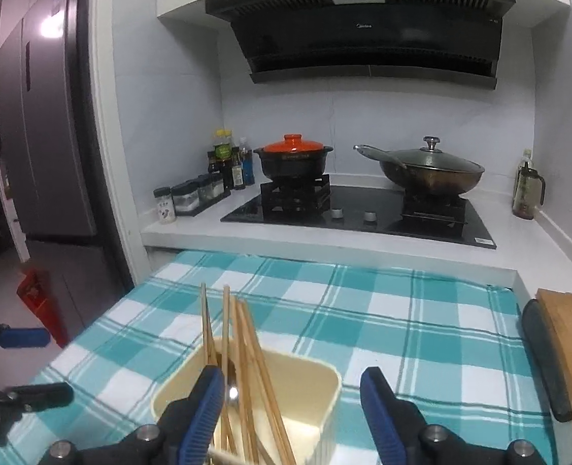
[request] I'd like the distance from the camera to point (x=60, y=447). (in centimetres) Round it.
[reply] It's 6 centimetres away.
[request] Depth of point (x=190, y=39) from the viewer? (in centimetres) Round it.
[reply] Its depth is about 99 centimetres.
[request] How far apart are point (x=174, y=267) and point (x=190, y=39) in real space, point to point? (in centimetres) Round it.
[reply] approx 88 centimetres
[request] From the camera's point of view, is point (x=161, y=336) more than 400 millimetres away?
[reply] Yes
